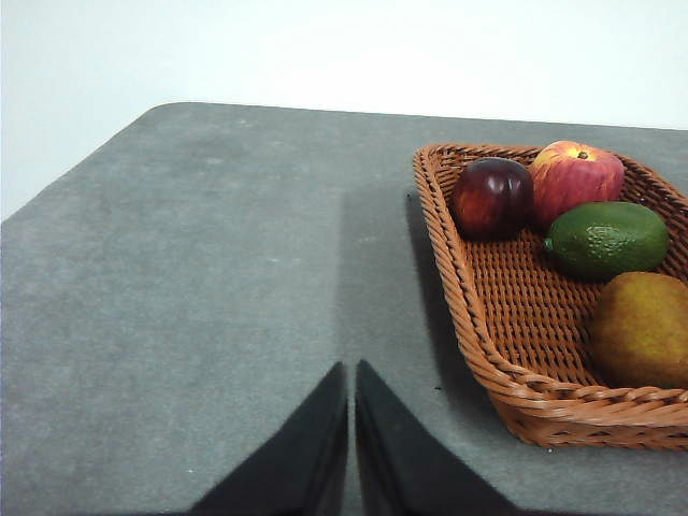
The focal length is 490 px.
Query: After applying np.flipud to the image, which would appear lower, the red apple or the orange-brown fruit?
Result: The red apple.
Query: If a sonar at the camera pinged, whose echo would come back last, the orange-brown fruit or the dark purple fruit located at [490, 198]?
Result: The dark purple fruit.
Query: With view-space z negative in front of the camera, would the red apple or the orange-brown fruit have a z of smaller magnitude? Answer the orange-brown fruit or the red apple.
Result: The orange-brown fruit.
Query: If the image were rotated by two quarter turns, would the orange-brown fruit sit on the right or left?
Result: Left.
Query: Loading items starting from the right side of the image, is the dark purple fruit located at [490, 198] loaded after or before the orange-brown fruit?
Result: After.
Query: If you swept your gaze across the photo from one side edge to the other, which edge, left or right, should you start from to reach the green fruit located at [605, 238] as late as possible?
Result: Left.
